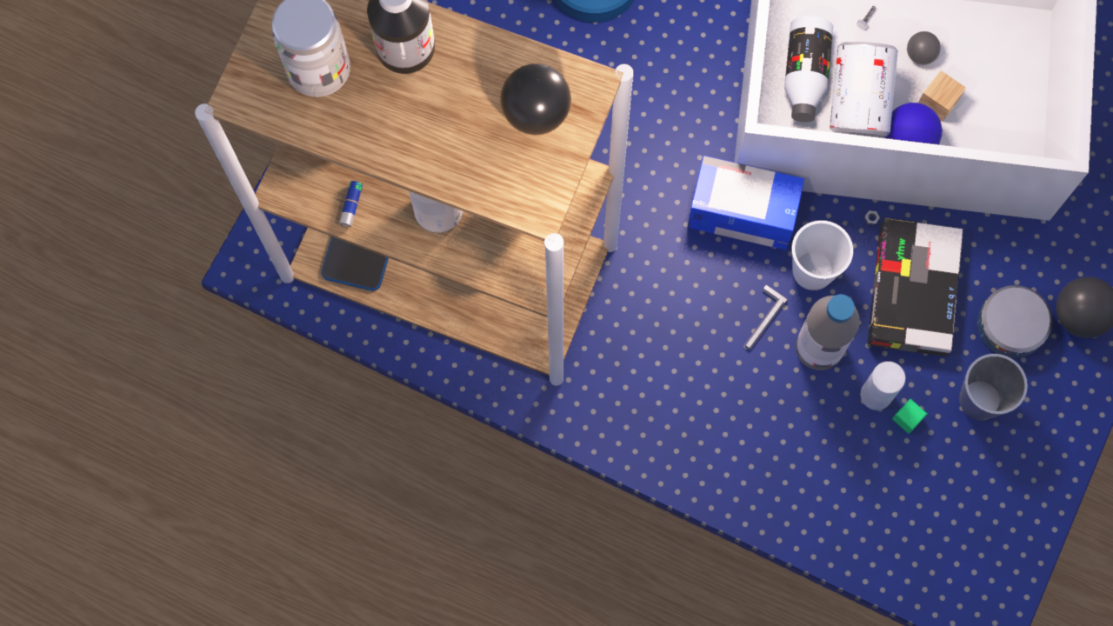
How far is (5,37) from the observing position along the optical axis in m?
3.201

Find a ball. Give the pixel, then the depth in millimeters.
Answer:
[536, 99], 1618 millimeters

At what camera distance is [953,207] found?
2.208 meters

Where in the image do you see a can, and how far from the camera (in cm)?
(863, 89), 214.1 cm

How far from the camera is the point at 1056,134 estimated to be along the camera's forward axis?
7.146 feet

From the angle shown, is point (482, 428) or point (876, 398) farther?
point (482, 428)

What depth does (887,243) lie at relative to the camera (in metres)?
2.167

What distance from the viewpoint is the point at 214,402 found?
3.010 m

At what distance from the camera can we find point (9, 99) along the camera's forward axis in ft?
10.391

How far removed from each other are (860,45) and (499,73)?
0.622 m

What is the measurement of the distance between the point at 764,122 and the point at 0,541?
1.520m

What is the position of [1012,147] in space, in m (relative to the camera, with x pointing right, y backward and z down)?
(0.578, -2.234, -0.210)

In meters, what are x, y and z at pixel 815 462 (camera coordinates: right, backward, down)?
(0.312, -2.125, 0.180)

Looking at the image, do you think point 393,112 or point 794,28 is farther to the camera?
point 794,28

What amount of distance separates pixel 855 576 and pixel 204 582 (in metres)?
1.265

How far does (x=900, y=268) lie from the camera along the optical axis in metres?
2.158

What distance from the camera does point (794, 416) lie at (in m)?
2.141

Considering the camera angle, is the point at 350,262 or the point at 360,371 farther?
the point at 360,371

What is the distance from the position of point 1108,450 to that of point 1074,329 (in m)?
0.936
